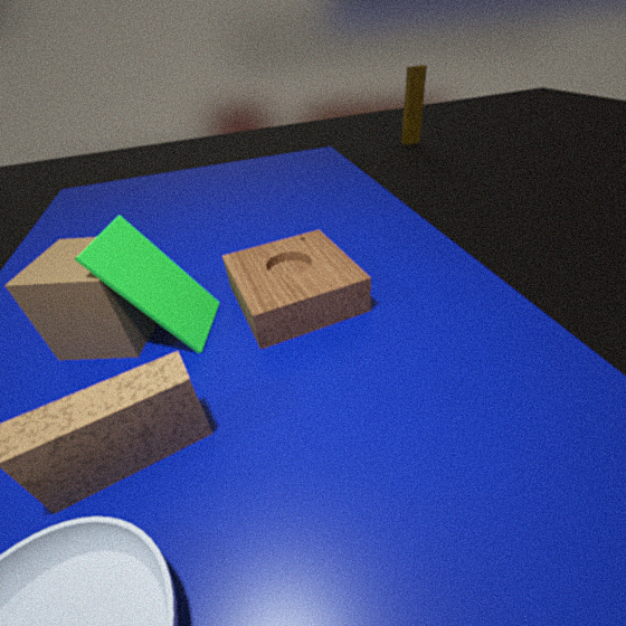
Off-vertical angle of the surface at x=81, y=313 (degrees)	0
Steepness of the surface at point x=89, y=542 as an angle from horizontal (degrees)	63
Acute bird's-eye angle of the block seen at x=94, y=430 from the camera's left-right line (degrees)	31
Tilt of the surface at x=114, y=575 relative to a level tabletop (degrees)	0
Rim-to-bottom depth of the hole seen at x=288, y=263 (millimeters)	10
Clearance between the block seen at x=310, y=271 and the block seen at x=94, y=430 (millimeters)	66
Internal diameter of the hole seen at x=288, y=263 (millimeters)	43
